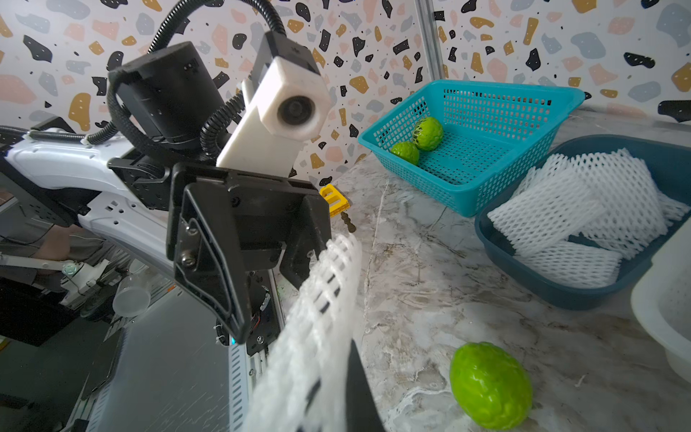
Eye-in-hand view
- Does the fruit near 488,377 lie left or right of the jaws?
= right
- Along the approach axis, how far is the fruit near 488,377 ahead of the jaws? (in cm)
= 8.4
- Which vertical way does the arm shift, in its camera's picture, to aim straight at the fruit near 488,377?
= down
